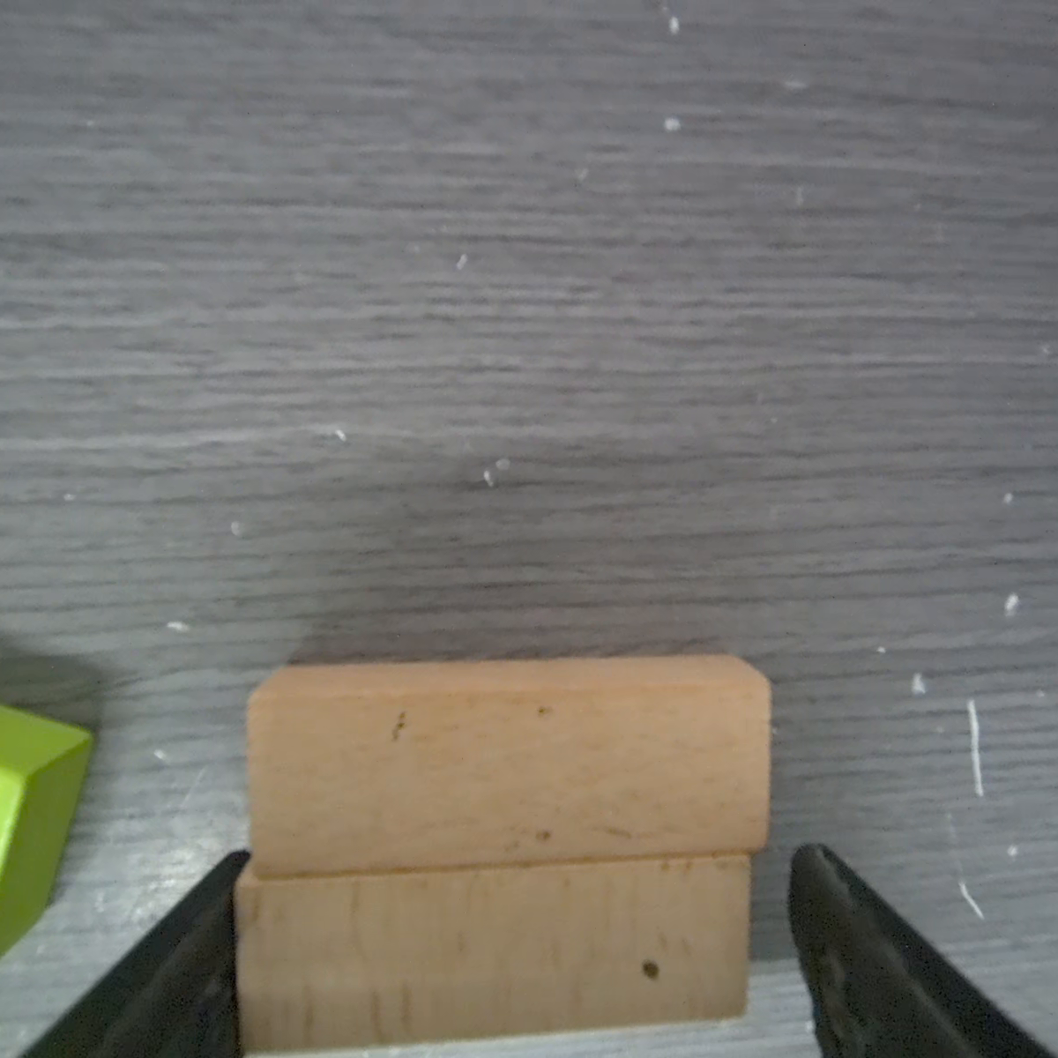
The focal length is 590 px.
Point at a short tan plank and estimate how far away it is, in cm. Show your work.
Pixel: (469, 953)
Edge pixels: (238, 961), (747, 945)
Span in pixels = √((747 - 238)² + (961 - 945)²) = 509 px
True span ≈ 7.4 cm
Depth = focal length · true span / span in pixels = 590 · 7.4 / 509 = 8.6 cm
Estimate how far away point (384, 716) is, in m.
0.083
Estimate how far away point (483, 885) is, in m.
0.085
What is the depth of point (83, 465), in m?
0.091
